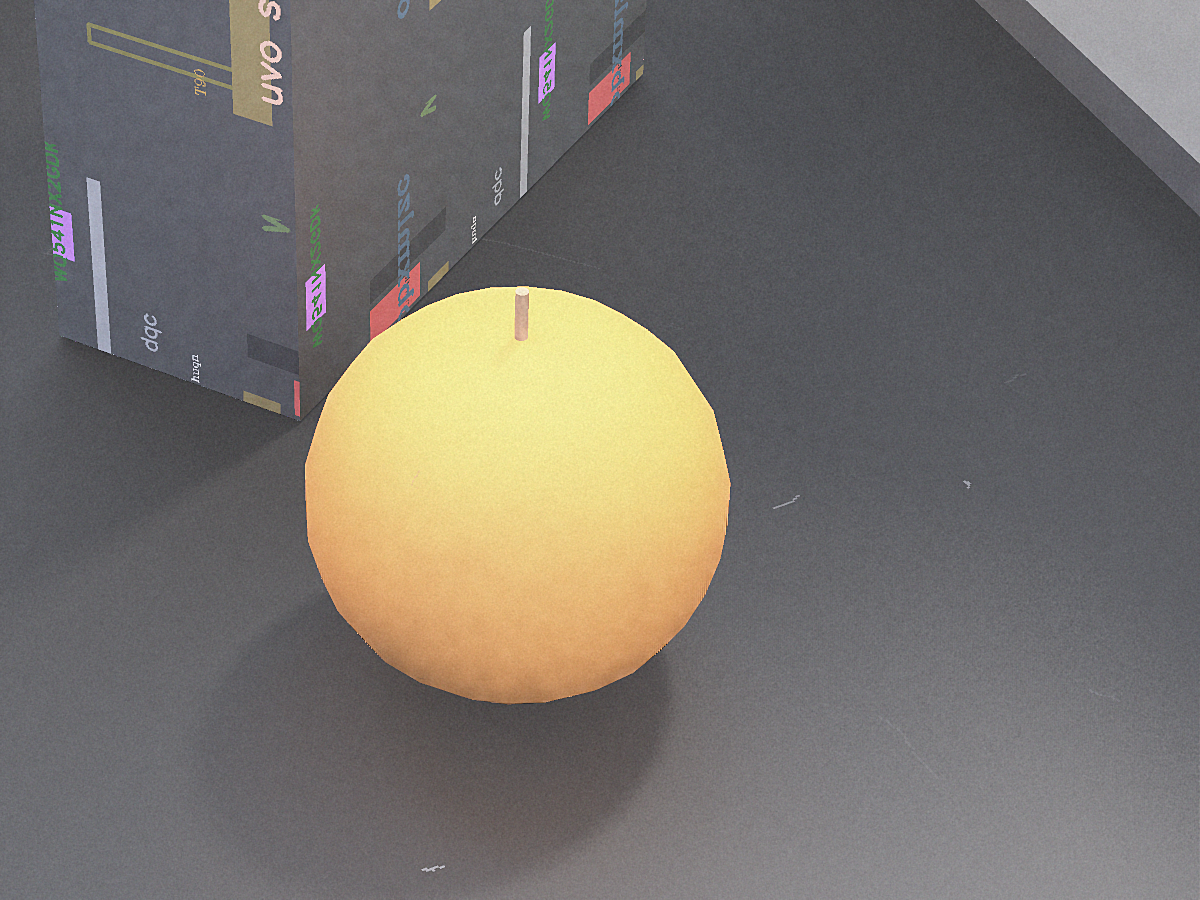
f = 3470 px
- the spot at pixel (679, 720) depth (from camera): 0.66 m
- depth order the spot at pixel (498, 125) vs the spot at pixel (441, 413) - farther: the spot at pixel (498, 125)
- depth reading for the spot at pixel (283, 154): 0.69 m
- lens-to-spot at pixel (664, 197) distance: 0.80 m
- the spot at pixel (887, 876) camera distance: 0.63 m
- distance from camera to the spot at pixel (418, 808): 0.64 m
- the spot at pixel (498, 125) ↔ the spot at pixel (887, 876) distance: 0.22 m
